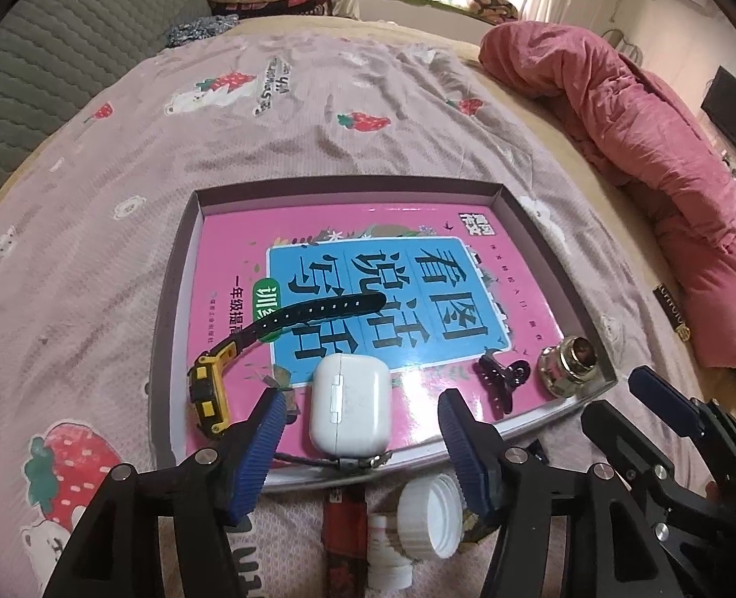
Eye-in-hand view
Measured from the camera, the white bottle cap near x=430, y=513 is 12.3 centimeters away.
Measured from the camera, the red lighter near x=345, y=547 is 13.1 centimeters away.
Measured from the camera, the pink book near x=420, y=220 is 28.1 centimeters away.
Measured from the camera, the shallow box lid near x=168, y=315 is 16.9 centimeters away.
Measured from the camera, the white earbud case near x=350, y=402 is 15.7 centimeters away.
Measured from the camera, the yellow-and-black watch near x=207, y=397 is 12.6 centimeters away.
